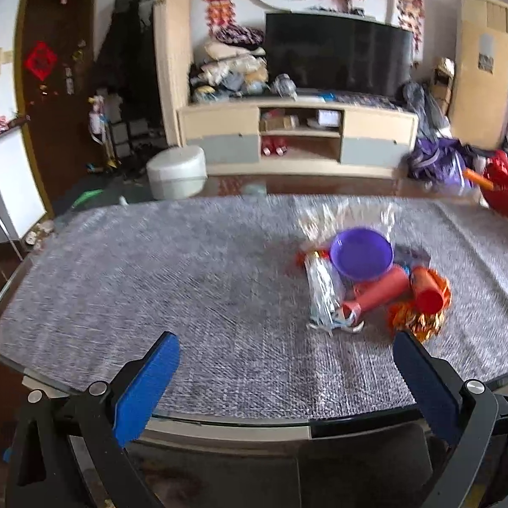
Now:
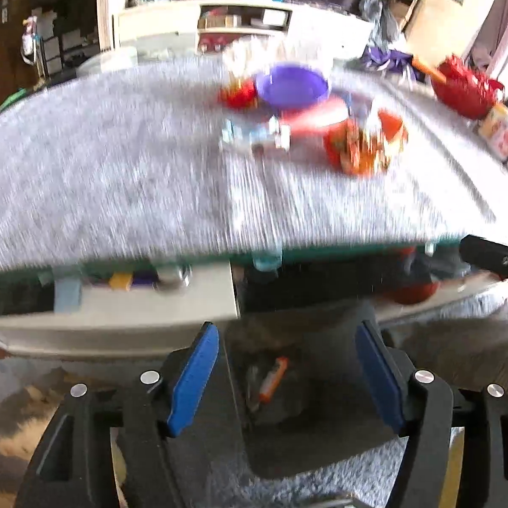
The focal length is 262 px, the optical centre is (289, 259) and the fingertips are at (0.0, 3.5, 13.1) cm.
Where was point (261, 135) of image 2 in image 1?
[340, 321]
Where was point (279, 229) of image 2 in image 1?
[351, 400]
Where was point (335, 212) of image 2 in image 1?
[393, 380]
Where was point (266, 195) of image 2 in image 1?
[342, 372]
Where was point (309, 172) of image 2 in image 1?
[376, 348]
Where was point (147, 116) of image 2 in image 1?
[235, 273]
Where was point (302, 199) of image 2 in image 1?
[369, 372]
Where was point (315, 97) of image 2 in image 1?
[381, 271]
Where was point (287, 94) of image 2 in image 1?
[357, 265]
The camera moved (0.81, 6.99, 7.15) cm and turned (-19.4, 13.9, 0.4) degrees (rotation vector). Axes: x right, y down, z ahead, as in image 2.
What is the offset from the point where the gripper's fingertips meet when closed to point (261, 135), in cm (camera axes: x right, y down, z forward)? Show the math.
Match in image 1: (340, 321)
Lens distortion: too large to triangulate
Estimated depth ~ 20.0 cm
Right of the camera ~ -2.3 cm
Down from the camera ~ -10.3 cm
Offset = (right, down, depth) - fingertips = (-2.3, -10.3, 20.0) - (0.0, 3.5, 13.1) = (-2.3, -13.8, 6.9) cm
Would closing now pinch that exact spot? no
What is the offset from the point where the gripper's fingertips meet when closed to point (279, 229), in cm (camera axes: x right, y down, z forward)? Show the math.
Match in image 1: (351, 400)
Lens distortion: too large to triangulate
Estimated depth ~ 17.0 cm
Right of the camera = (x - centre x) * depth / focal length = (279 - 289) * 17.0 / 262 = -0.6 cm
Down from the camera = (y - centre y) * depth / focal length = (229 - 259) * 17.0 / 262 = -1.9 cm
Offset = (right, down, depth) - fingertips = (-0.6, -1.9, 17.0) - (0.0, 3.5, 13.1) = (-0.6, -5.4, 3.9) cm
Would closing now pinch that exact spot? no
